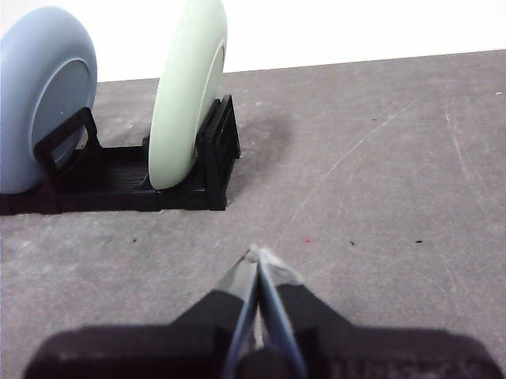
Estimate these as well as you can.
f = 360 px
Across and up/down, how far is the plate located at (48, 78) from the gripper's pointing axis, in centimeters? Left by 19 centimeters; up by 5 centimeters
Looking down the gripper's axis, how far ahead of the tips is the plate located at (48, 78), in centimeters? 22 centimeters
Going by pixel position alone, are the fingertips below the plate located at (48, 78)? Yes
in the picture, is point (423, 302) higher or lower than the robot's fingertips Lower
